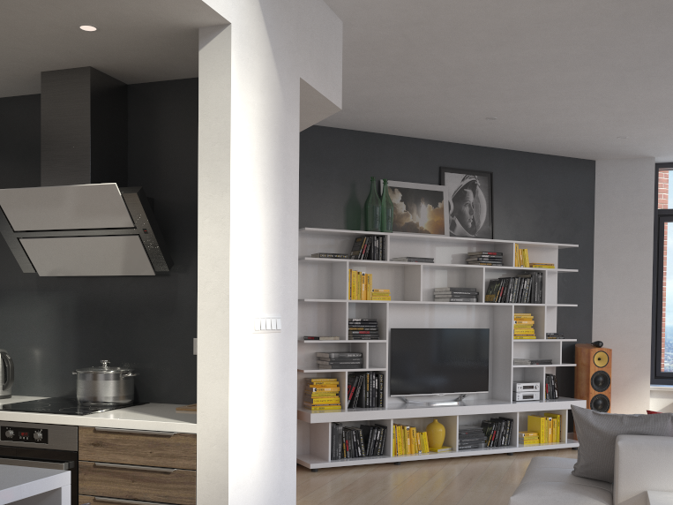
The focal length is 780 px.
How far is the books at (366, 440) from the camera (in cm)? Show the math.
Endpoints: (365, 424), (365, 456)
Actual span ≈ 28.0 cm
Span in pixels = 456 - 424 = 32 px
Depth = focal length × actual span / span in pixels = 780 × 28.0 / 32 = 682.5 cm
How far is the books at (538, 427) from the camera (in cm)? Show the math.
Endpoints: (539, 416), (539, 444)
Actual span ≈ 27.6 cm
Span in pixels = 444 - 416 = 28 px
Depth = focal length × actual span / span in pixels = 780 × 27.6 / 28 = 768.9 cm
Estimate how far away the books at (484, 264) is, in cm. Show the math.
Endpoints: (467, 263), (502, 263)
Actual span ≈ 33.9 cm
Span in pixels = 502 - 467 = 35 px
Depth = focal length × actual span / span in pixels = 780 × 33.9 / 35 = 755.5 cm
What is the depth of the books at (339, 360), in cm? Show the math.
Endpoints: (316, 360), (362, 360)
Actual span ≈ 40.7 cm
Span in pixels = 362 - 316 = 46 px
Depth = focal length × actual span / span in pixels = 780 × 40.7 / 46 = 690.1 cm
